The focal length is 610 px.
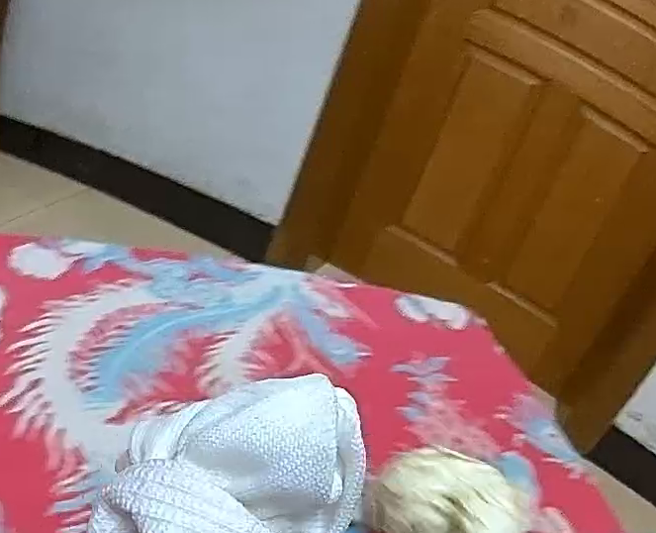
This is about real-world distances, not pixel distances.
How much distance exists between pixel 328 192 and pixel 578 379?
2.734ft

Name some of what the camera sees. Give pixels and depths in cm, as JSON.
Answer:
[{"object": "white knit cloth wad", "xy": [229, 507], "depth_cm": 10.0}]

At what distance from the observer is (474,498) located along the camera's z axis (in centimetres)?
19.7

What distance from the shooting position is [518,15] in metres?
1.423

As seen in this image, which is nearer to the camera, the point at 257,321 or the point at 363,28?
the point at 257,321

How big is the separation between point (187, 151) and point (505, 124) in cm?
83.2

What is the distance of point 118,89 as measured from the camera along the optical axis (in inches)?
63.10

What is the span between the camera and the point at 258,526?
0.330 feet

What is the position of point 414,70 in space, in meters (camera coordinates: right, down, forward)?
(0.237, -0.522, 1.555)

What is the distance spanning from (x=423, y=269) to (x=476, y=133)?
41.1 cm

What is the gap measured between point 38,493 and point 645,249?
160.3cm

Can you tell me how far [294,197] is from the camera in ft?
5.038

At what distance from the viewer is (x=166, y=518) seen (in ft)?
0.319

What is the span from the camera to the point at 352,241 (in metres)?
1.747

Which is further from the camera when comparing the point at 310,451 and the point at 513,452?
the point at 513,452

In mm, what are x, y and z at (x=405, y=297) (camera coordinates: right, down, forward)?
(60, 23, 478)

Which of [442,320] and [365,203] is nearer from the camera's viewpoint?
[442,320]

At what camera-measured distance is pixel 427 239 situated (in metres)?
1.682
